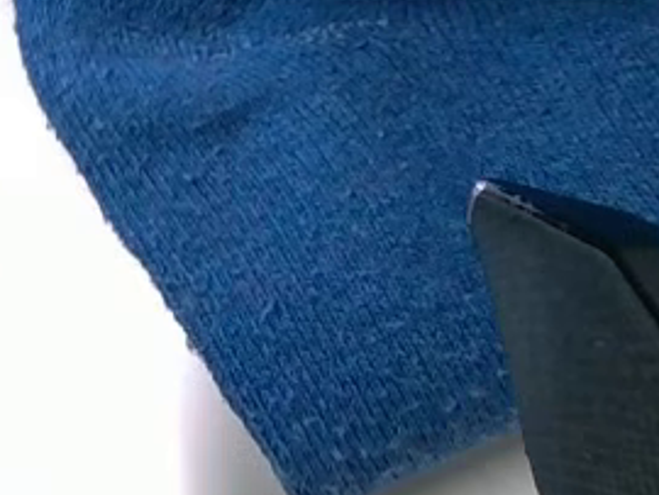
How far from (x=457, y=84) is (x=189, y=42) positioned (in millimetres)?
36

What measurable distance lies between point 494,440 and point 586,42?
5.0 cm

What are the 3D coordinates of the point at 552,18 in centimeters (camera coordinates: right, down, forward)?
(2.8, -2.9, 12.6)

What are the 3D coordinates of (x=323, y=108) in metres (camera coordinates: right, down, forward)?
(-0.001, -0.018, 0.124)

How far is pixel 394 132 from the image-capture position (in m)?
0.123

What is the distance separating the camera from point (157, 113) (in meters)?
0.124

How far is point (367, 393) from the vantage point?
0.115 metres

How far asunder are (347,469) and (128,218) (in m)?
0.040

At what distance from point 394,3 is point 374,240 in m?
0.033

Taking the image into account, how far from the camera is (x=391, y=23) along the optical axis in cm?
12.8

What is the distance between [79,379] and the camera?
0.140 meters

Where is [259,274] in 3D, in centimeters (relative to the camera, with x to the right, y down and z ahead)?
(-0.9, 0.3, 11.9)

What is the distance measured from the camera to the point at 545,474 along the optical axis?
10.2cm

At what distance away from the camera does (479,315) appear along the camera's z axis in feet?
0.380

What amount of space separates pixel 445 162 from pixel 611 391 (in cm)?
4.6

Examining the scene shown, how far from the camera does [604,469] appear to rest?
0.084 metres

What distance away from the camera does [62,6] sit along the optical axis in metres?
0.126
